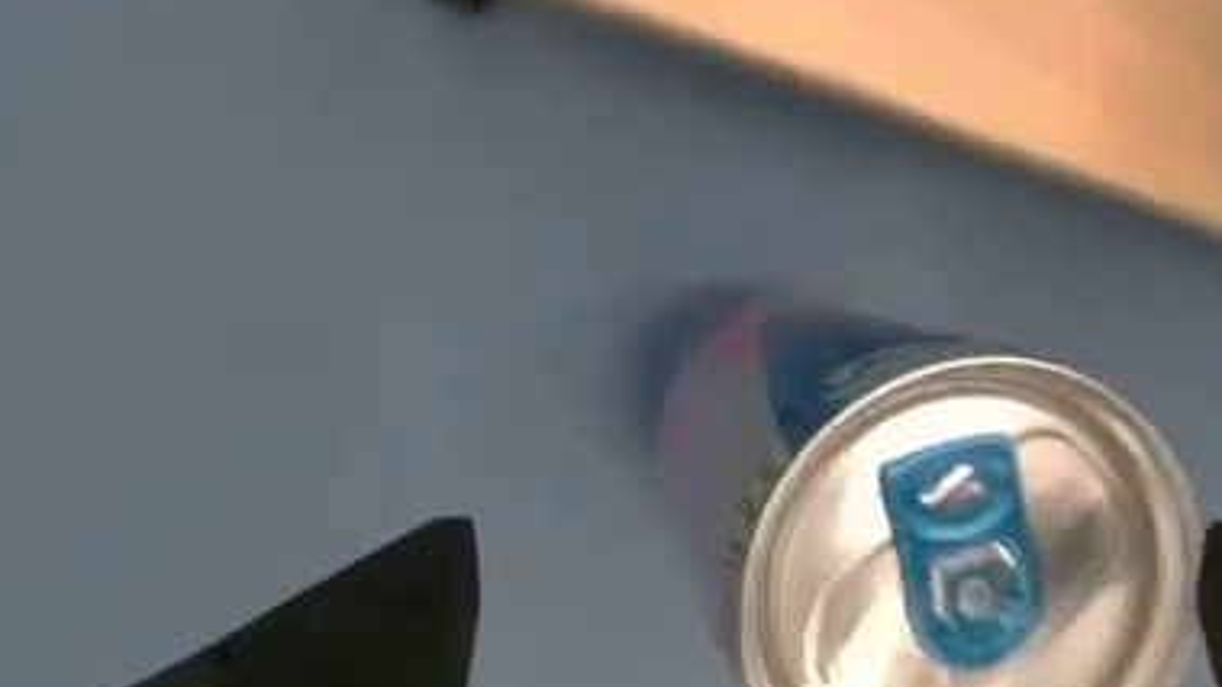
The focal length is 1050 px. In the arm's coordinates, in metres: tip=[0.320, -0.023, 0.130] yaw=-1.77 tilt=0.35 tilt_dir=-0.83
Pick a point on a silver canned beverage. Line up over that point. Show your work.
Silver canned beverage: at (939, 501)
Where the gripper would land: (808, 538)
Gap right in the image ≈ 0.016 m
Gap up in the image ≈ 0.004 m
Image right, in the arm's axes = (cos(yaw), sin(yaw)) = (cos(-1.77), sin(-1.77)) = (-0.198, -0.980)
Image up, in the arm's axes = (-sin(yaw), cos(yaw)) = (0.980, -0.198)
Move = gap right × image right + gap up × image up = 0.016 × (-0.198, -0.980) + 0.004 × (0.980, -0.198) = (0.001, -0.016) m
New position = tip + move = (0.320, -0.023) + (0.001, -0.016) = (0.321, -0.039) m
Length of the move = √(0.001² + (-0.016)²) = 0.016 m
Lined up before the move (within 0.02 m)? 0.016 < 0.02, so yes
